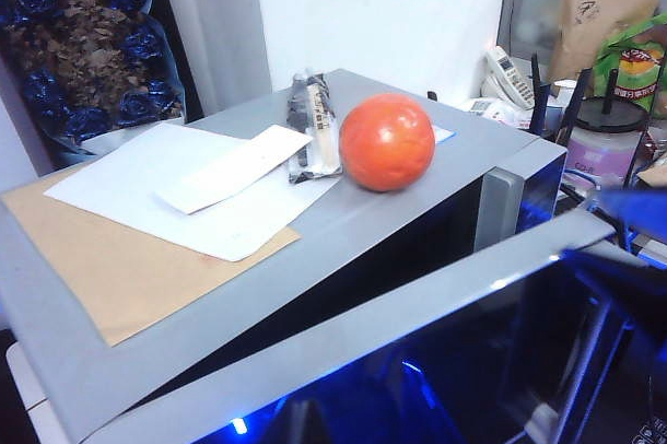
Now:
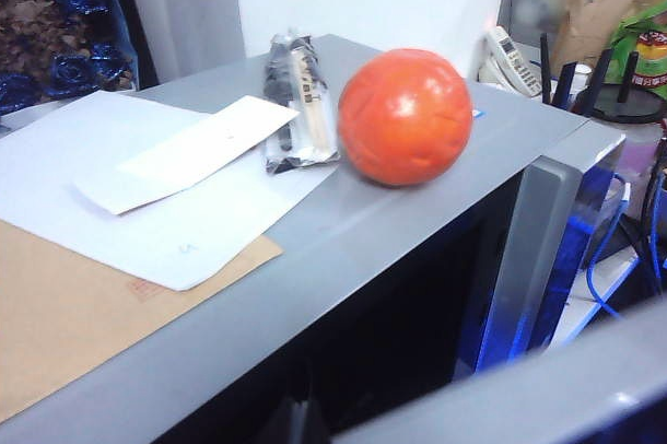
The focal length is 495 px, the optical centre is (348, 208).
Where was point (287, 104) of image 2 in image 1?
[304, 131]
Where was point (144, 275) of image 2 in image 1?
[209, 252]
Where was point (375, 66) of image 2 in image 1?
[363, 108]
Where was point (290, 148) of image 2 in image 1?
[306, 164]
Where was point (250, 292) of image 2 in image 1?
[279, 263]
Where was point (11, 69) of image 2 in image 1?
[88, 104]
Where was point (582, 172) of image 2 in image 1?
[524, 179]
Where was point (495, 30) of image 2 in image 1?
[495, 50]
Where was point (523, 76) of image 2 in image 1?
[520, 90]
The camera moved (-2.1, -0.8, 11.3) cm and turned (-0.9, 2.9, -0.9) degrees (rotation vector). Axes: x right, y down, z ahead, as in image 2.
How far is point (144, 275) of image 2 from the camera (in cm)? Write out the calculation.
Same point in image 1: (209, 252)
Lens distortion: small
Without the rotation = (209, 252) rotated by (0.9, -2.9, 0.9) degrees = (181, 242)
Parallax in x = 181 − 144 = 37 px
Pixels from centre = 181 − 348 = -167 px
Depth = (focal length × move right − pixels from centre × move ahead) / parallax = (495 × (-2.1) − (-167) × 11.3) / 37 = (-1039.5 − (-1887.1)) / 37 = 847.6 / 37 = 22.9 cm
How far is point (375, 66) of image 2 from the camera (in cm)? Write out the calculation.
Same point in image 1: (363, 108)
Lens distortion: small
Without the rotation = (363, 108) rotated by (0.9, -2.9, 0.9) degrees = (340, 100)
Parallax in x = 340 − 375 = -35 px
Pixels from centre = 340 − 348 = -8 px
Depth = (focal length × move right − pixels from centre × move ahead) / parallax = (495 × (-2.1) − (-8) × 11.3) / (-35) = (-1039.5 − (-90.4)) / (-35) = -949.1 / (-35) = 27.1 cm
